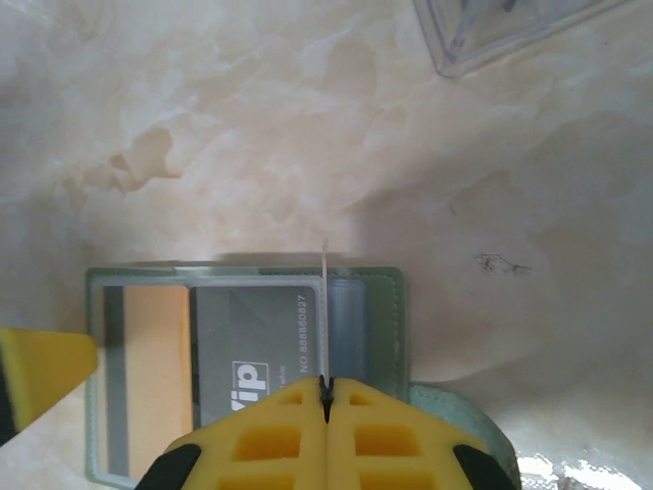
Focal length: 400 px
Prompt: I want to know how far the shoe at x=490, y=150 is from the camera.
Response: I can't spot any shoe.

